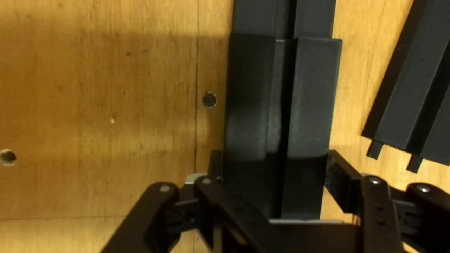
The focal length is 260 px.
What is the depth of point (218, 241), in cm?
10.2
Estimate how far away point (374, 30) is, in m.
0.18
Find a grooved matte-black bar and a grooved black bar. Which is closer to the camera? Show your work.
Grooved matte-black bar: at (417, 53), depth ≈ 17.5 cm
Grooved black bar: at (314, 16), depth ≈ 15.5 cm
Compare the depths: 15.5 < 17.5
Answer: grooved black bar
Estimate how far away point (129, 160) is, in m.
0.17
